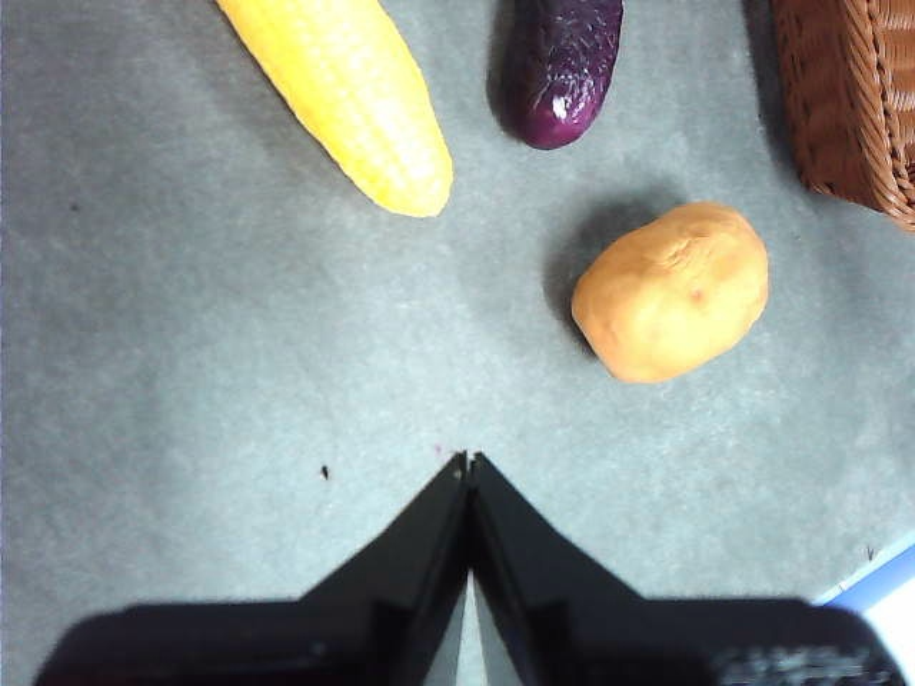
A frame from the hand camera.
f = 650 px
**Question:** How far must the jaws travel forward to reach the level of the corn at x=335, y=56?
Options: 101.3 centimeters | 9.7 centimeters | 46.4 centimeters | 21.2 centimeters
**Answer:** 9.7 centimeters

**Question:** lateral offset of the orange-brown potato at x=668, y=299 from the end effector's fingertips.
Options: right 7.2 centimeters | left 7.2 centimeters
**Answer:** right 7.2 centimeters

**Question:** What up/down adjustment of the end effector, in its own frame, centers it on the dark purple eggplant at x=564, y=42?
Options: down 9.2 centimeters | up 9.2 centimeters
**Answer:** up 9.2 centimeters

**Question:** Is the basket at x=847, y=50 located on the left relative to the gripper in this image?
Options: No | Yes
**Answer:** No

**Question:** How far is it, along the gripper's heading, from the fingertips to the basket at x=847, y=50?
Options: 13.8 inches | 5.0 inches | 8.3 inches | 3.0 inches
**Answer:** 8.3 inches

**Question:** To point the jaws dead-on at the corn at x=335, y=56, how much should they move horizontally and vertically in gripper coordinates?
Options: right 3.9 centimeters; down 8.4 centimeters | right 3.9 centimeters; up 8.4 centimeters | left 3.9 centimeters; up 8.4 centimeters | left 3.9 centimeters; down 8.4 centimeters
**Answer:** left 3.9 centimeters; up 8.4 centimeters

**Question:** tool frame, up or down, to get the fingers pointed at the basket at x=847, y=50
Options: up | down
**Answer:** up

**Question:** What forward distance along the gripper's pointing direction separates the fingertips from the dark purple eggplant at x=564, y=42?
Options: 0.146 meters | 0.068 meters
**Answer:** 0.146 meters

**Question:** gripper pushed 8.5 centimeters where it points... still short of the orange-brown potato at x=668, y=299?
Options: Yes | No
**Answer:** Yes

